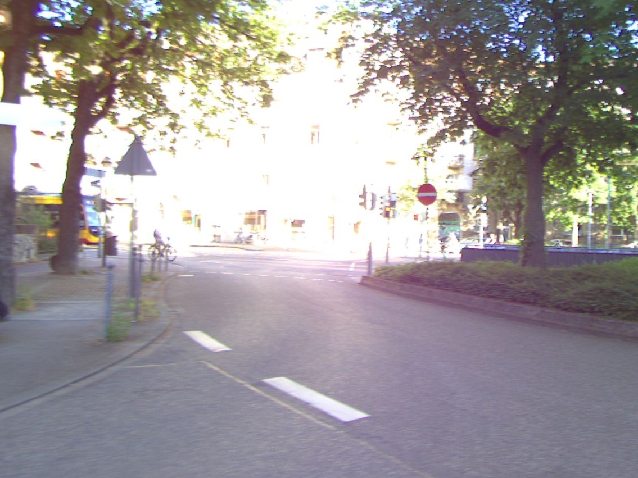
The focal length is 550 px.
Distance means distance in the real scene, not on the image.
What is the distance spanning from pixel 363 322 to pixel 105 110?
12.0m

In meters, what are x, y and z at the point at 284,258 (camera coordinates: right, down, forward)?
(-1.64, 0.92, 26.92)

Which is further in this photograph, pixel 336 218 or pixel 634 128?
pixel 336 218

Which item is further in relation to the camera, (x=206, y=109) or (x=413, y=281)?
(x=206, y=109)

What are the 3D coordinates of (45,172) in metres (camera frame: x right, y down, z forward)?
(-29.31, -6.93, 61.59)

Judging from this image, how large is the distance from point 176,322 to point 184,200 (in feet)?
154

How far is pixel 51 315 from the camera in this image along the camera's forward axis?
29.5 ft

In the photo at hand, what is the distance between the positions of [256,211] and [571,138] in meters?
44.7

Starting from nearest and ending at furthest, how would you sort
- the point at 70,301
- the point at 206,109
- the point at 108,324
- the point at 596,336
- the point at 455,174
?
the point at 108,324 < the point at 596,336 < the point at 70,301 < the point at 206,109 < the point at 455,174

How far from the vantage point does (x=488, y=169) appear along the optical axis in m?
15.1

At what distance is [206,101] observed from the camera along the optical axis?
2016cm

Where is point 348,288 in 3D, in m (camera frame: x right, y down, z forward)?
(0.80, 1.26, 14.79)

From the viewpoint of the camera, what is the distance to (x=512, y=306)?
1066cm

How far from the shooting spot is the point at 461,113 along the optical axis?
14208mm

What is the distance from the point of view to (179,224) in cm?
5486

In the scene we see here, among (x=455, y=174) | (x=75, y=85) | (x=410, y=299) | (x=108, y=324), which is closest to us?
(x=108, y=324)

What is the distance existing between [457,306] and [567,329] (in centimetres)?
292

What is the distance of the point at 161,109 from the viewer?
2190 cm

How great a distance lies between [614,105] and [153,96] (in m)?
15.1

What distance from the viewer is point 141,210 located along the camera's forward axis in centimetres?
5668

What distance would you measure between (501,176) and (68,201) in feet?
42.7

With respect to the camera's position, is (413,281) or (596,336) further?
(413,281)

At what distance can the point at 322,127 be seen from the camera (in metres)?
49.0
